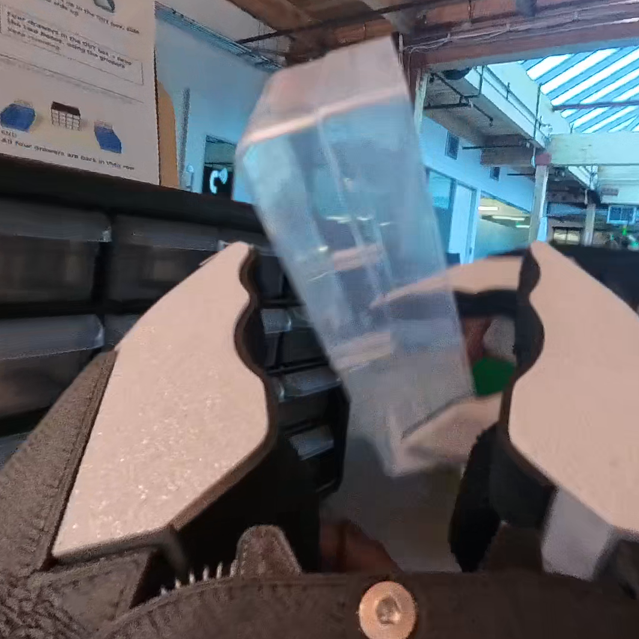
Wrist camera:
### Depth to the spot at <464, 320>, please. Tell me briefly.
Its depth is about 213 mm.

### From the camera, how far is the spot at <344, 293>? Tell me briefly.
Its depth is about 123 mm.

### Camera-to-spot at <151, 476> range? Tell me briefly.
Somewhere near 74 mm.

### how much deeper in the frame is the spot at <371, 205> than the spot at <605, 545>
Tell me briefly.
The gap is 48 mm.

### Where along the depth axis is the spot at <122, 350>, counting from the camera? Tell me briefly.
I'd say 96 mm.

